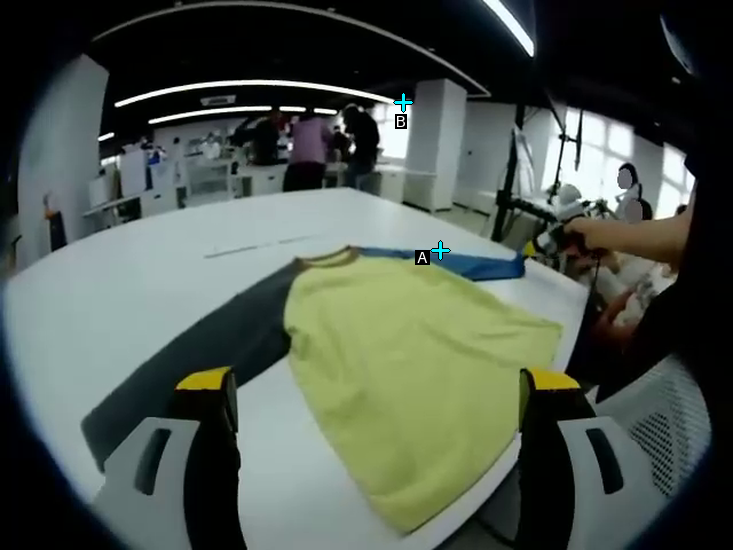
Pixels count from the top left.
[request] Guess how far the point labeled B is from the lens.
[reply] 433.7 cm
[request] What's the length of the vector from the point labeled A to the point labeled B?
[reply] 521.3 cm
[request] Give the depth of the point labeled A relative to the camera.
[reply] 57.2 cm
